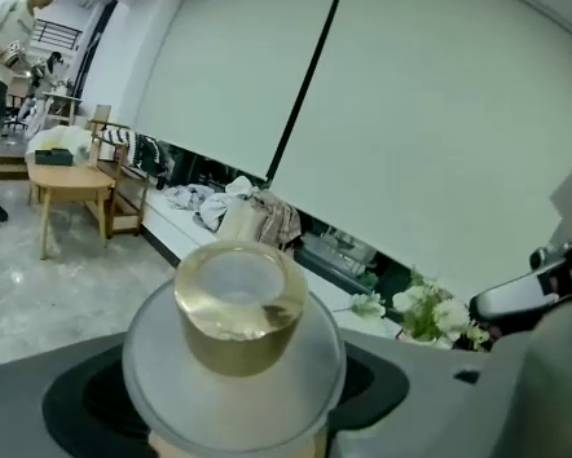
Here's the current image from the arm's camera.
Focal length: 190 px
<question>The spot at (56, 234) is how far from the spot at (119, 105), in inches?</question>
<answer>60.0</answer>
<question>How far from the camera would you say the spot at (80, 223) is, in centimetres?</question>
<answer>99.2</answer>
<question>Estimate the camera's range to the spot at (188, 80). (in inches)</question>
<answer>49.1</answer>
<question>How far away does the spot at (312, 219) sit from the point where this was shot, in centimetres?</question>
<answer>112.7</answer>
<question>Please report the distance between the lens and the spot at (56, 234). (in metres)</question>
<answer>0.747</answer>
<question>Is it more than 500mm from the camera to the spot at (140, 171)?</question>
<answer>Yes</answer>
